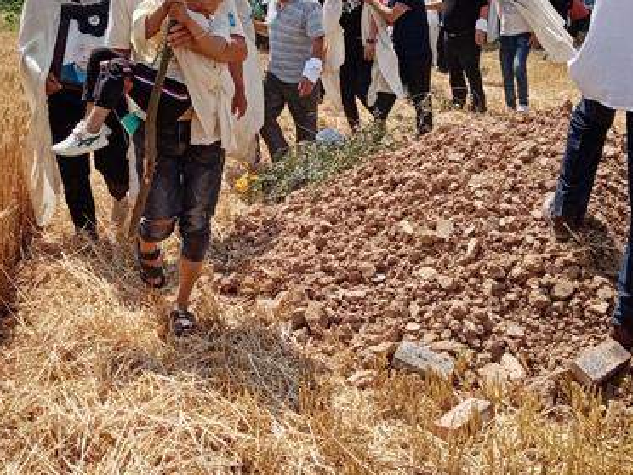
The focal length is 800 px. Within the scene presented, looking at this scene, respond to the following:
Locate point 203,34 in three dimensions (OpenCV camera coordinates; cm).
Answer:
(-46, -82, 320)

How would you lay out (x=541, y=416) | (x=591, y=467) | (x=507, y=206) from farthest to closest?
(x=507, y=206) → (x=541, y=416) → (x=591, y=467)

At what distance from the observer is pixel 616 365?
3.10 m

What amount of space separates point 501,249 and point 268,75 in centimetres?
329

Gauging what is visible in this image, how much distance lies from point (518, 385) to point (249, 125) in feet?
5.45

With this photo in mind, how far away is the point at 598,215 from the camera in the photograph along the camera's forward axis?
12.8 ft

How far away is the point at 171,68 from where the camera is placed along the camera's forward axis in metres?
3.43

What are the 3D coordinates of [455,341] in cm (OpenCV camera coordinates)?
(59, 44, 348)

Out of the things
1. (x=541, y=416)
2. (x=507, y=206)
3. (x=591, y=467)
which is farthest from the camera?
(x=507, y=206)

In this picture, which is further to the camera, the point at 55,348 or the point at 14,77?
the point at 14,77

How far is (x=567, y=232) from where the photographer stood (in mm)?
3772

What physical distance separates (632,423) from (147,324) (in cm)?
203

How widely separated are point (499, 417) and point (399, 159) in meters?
2.48

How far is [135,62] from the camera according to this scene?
3446 mm

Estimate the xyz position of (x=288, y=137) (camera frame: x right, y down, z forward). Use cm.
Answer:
(-30, -105, 834)

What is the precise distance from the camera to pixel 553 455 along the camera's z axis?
2.64 m

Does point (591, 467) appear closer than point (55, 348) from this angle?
Yes

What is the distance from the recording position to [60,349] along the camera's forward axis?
11.0 feet

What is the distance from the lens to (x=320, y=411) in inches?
115

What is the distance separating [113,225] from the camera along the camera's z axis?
5.15 m

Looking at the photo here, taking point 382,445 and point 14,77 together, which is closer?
point 382,445

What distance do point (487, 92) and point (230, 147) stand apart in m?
8.50

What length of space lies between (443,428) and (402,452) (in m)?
0.18
